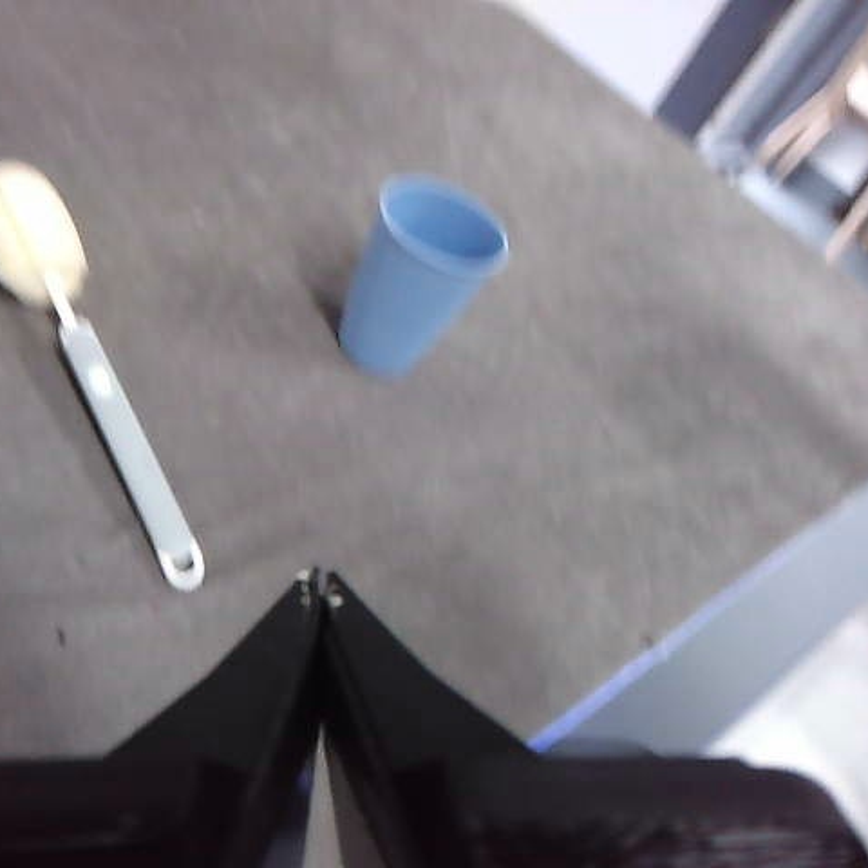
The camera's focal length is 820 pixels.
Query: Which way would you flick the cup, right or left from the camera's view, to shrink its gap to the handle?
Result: Left.
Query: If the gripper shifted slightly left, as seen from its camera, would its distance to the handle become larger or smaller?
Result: Smaller.
